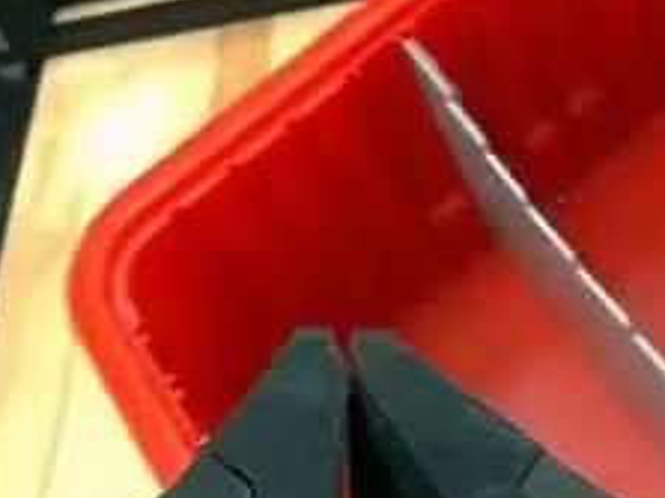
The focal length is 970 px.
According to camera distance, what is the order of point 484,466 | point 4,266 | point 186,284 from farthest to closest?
1. point 4,266
2. point 186,284
3. point 484,466

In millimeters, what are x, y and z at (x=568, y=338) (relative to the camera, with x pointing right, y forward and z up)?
(121, 517, -46)

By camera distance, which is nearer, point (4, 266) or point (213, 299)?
point (213, 299)

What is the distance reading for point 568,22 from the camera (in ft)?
1.57

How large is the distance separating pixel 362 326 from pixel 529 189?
0.12 meters

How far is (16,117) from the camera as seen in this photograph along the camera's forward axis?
0.78m

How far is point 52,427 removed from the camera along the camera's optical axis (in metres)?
0.61

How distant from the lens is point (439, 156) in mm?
480

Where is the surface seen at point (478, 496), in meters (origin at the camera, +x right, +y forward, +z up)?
(0.010, 0.069, -0.017)

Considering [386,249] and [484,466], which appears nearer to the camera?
[484,466]

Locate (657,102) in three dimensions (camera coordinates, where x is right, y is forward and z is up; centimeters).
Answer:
(18.5, 56.7, 8.4)

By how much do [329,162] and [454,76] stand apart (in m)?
0.07

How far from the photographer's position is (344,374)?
0.308 ft

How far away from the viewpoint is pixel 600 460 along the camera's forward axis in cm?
48.5

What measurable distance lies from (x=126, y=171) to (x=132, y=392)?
1.191 ft

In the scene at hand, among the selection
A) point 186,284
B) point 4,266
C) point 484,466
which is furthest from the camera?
point 4,266

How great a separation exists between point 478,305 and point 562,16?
0.16m

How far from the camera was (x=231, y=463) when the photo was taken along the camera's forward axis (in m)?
0.07

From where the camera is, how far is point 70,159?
0.73 m

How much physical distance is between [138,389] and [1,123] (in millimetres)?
484

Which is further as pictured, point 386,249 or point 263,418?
point 386,249

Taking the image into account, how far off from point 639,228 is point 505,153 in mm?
96

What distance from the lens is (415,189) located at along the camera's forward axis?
1.593ft
